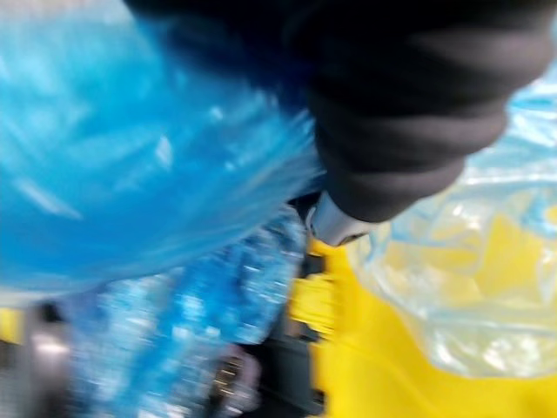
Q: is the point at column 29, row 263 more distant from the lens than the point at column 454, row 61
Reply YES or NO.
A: YES
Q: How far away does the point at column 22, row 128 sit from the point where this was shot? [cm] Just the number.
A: 6.0
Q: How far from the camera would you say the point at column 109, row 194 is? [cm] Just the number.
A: 8.3
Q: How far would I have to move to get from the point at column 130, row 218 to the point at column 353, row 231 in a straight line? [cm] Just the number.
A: 8.0
